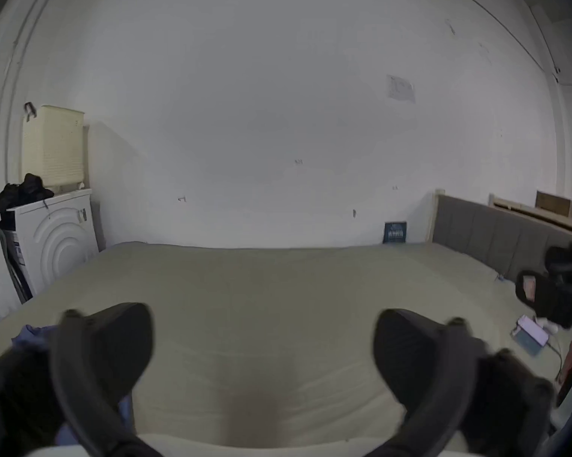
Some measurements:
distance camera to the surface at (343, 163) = 1.106 metres
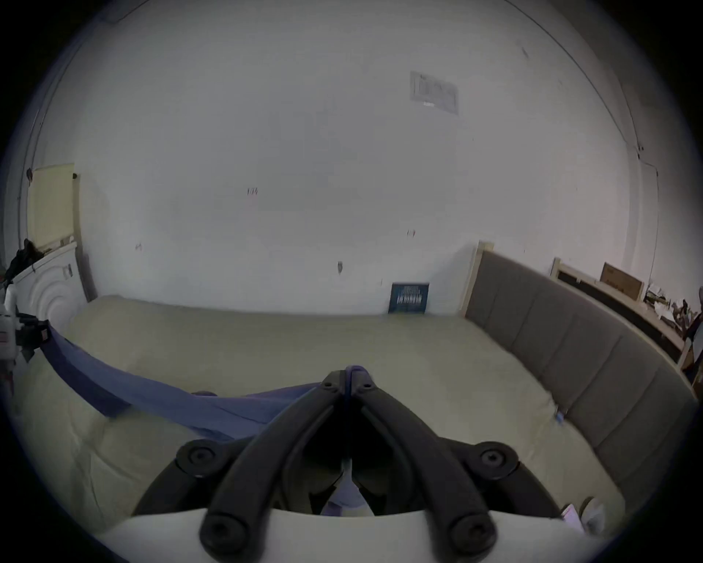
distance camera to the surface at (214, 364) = 0.533 metres
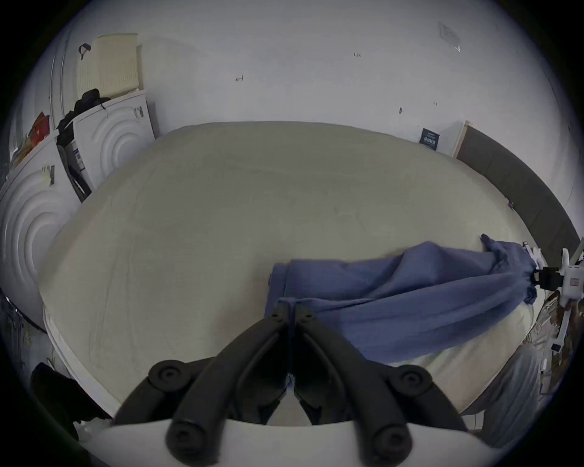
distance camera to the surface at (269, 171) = 0.347 metres
